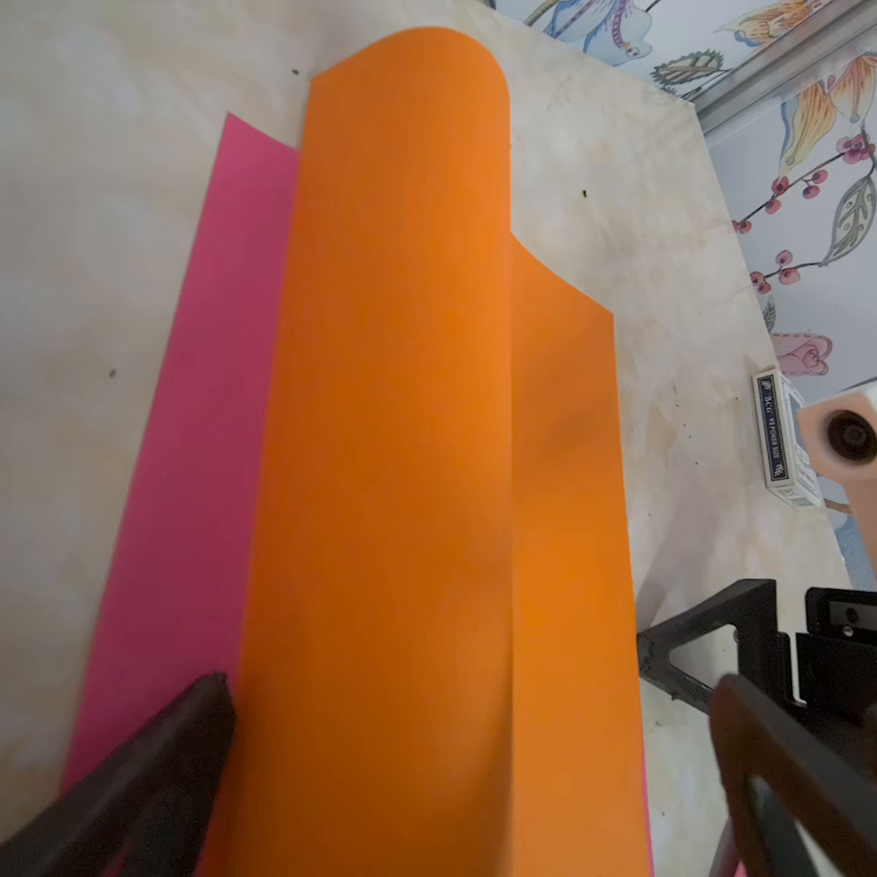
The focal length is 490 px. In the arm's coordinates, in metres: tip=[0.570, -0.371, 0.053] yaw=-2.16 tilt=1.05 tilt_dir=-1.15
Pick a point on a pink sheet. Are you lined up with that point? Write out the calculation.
Pink sheet: pixel (187, 456)
Spot straight below the gripper: (472, 705)
Gap right in the picture ≈ -0.049 m
Gap up in the picture ≈ 0.045 m
Picture right, in the arm's axes = (cos(yaw), sin(yaw)) = (cos(-2.16), sin(-2.16)) = (-0.556, -0.831)
Picture up, in the arm's axes = (-sin(yaw), cos(yaw)) = (0.831, -0.556)
Move = gap right × picture right + gap up × picture up = -0.049 × (-0.556, -0.831) + 0.045 × (0.831, -0.556) = (0.065, 0.016) m
Goal = tip + move = (0.570, -0.371) + (0.065, 0.016) = (0.635, -0.355) m
Length of the move = √(0.065² + 0.016²) = 0.067 m
Lined up (within 0.02 m)? 0.067 ≥ 0.02, so no
